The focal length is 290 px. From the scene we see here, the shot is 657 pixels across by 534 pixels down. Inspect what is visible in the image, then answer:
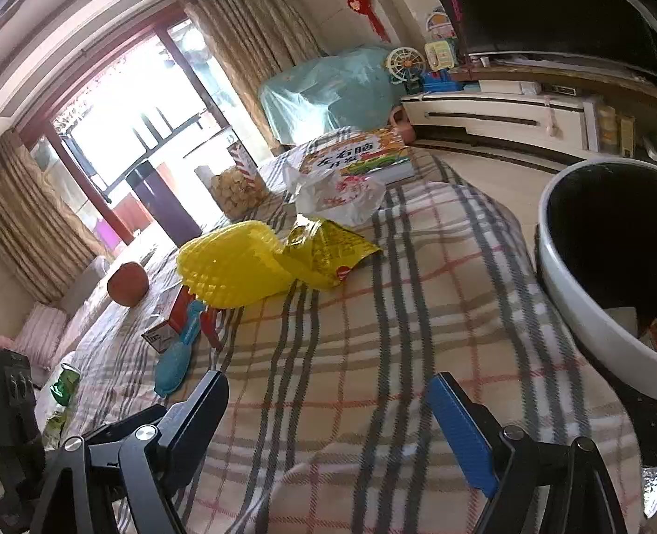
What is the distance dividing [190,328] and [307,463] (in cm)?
19.2

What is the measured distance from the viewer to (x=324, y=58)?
1814 mm

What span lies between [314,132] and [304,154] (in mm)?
1374

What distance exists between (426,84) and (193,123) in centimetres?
306.8

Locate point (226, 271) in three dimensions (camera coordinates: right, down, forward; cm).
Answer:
(-8.0, 0.3, 21.5)

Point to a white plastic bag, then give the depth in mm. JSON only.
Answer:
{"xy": [339, 195], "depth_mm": 235}

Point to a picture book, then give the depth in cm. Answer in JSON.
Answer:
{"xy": [363, 158], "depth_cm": 35.1}

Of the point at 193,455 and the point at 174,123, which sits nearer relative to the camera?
the point at 193,455

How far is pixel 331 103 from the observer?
1528 millimetres

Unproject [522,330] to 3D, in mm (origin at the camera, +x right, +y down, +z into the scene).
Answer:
(97, 29, 117)

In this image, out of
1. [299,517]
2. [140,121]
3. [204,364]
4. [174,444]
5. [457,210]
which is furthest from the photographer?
[140,121]

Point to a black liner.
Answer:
[619, 274]

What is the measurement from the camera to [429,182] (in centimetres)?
26.0

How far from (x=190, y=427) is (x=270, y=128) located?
2540 millimetres

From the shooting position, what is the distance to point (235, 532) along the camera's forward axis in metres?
0.101

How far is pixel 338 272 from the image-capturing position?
7.96 inches

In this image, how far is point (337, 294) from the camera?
0.211 metres

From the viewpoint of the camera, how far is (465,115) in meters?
1.249

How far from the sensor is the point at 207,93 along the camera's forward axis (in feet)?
6.727

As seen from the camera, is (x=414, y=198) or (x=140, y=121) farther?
(x=140, y=121)
